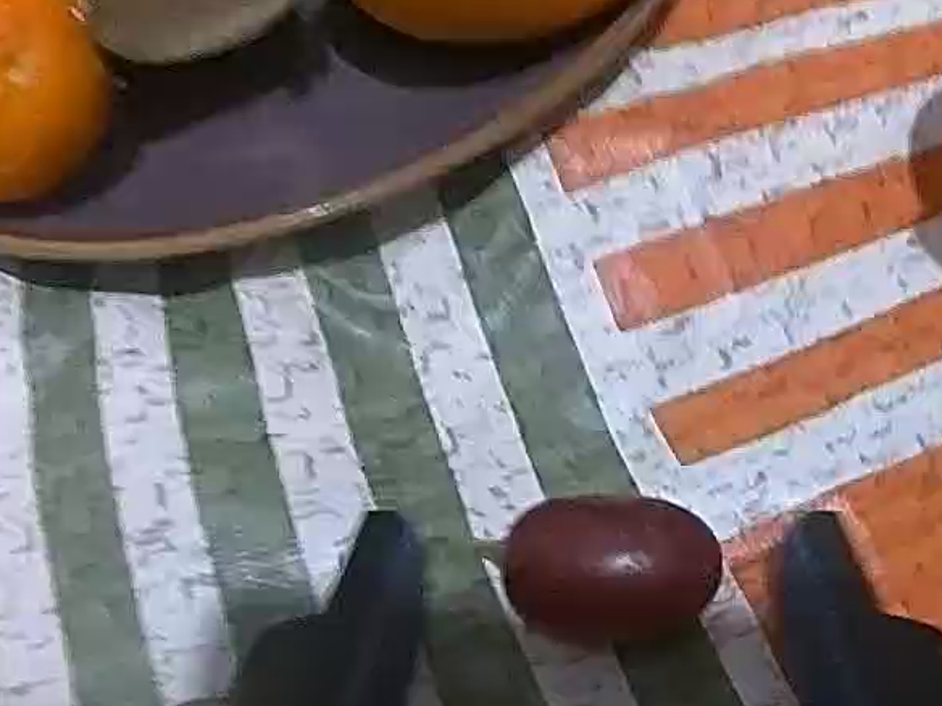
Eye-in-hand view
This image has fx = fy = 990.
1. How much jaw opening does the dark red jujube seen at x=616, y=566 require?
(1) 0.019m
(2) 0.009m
1
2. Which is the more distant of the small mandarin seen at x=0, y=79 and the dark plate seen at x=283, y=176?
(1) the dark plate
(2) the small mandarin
1
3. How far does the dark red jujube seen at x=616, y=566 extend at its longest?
0.028m
